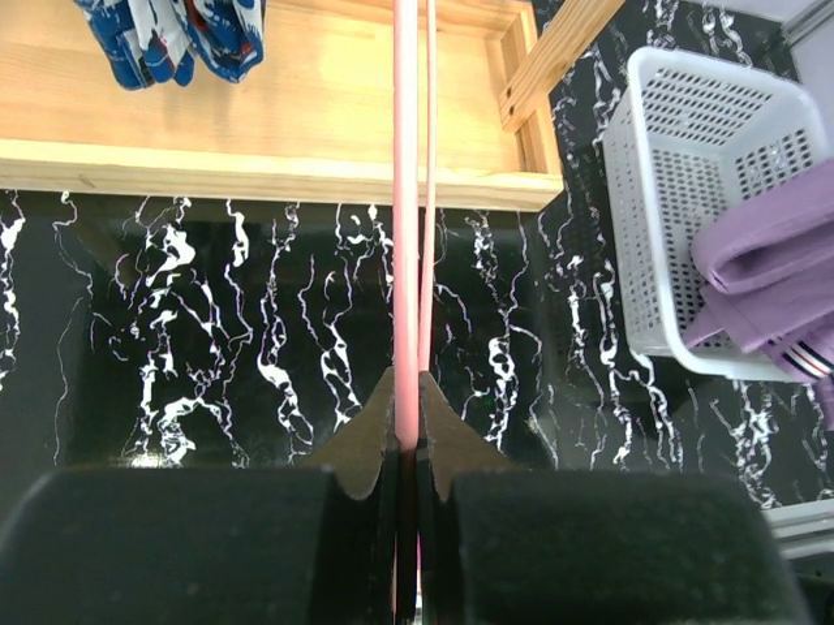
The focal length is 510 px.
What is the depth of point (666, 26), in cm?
71.3
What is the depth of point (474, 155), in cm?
55.5
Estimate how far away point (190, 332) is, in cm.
43.1
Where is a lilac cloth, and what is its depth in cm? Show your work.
Position in the image: (777, 235)
Edges: (756, 196), (795, 274)
Span in pixels = √((795 − 756)² + (274 − 196)²) = 87 px
Actual span ≈ 7.7 cm
Distance = focal length × actual span ÷ span in pixels = 510 × 7.7 ÷ 87 = 45.1 cm
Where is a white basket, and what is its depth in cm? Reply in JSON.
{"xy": [705, 133], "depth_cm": 63.4}
